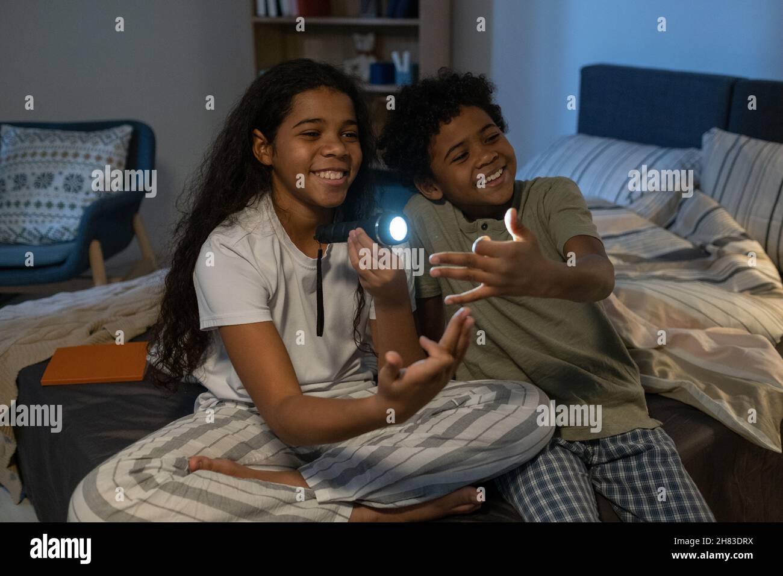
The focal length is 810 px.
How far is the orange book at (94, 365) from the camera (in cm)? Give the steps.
Edges: (46, 367), (147, 361)
Actual size ~ 20.5 cm
Size in the image = sqrt((147 - 46)**2 + (367 - 361)**2) = 101 px
Distance from the camera = focal length * actual size / size in the image = 810 * 20.5 / 101 = 164.4 cm
